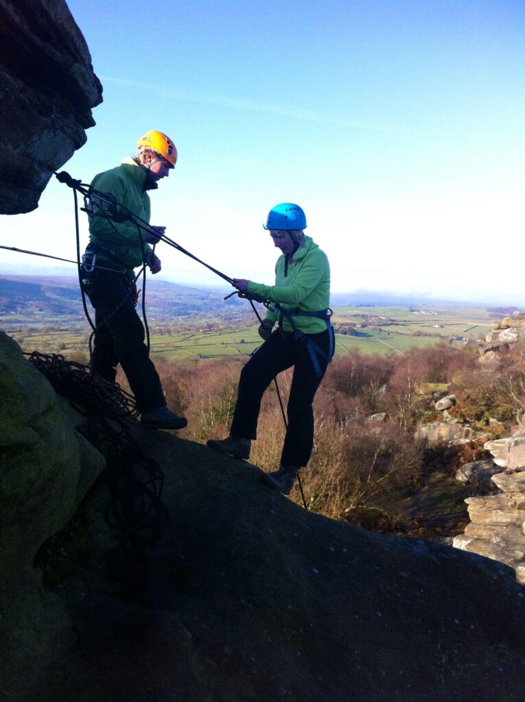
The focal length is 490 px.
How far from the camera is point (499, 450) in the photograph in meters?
19.4

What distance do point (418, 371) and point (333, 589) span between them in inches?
1295

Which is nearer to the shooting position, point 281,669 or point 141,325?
point 281,669

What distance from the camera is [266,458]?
632 inches

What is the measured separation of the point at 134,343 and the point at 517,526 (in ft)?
34.6

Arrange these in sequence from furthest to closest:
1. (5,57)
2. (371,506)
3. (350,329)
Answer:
(350,329), (371,506), (5,57)

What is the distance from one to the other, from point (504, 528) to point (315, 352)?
29.9 feet

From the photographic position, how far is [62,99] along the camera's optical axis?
459 centimetres

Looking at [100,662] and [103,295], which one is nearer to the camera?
[100,662]

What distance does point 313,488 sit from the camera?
15.8 m

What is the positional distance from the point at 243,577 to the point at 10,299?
2883 inches

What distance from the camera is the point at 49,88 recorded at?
14.5 feet

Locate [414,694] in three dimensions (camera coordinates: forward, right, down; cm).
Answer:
(359, 112, 253)

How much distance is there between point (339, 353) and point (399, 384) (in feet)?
37.8

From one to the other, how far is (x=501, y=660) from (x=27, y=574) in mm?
3847

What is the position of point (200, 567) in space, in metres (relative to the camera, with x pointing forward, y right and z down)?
(3.82, -0.48, 1.70)

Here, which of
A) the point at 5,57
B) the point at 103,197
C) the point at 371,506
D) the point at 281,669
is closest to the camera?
the point at 281,669

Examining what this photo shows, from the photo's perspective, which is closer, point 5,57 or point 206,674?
point 206,674

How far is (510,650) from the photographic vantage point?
426cm

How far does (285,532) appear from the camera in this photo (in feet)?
15.3

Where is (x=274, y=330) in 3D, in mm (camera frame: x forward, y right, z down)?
(6082, 145, -252)

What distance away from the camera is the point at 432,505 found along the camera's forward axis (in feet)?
61.3

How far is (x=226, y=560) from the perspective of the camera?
390 centimetres
